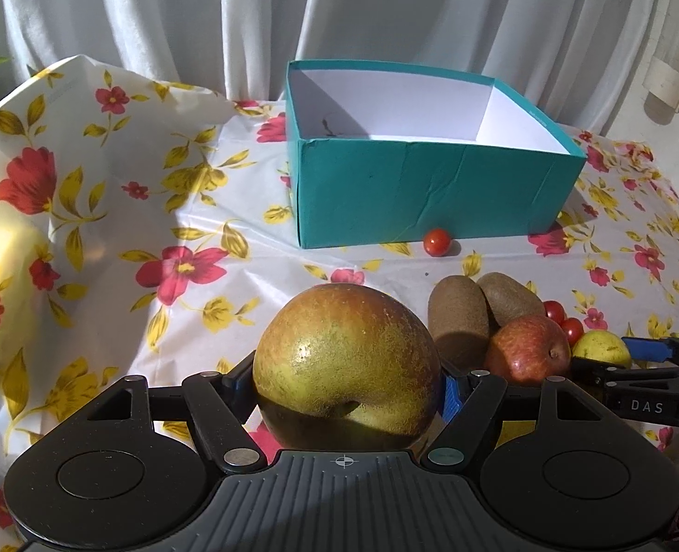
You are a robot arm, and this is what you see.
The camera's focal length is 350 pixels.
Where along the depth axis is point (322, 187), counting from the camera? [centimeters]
25.9 cm
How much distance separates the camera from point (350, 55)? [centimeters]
45.9 cm
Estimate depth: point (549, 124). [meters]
0.317 m
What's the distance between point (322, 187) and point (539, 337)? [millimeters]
190 mm
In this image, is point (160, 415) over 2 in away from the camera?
yes
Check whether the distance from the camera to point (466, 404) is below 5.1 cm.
no
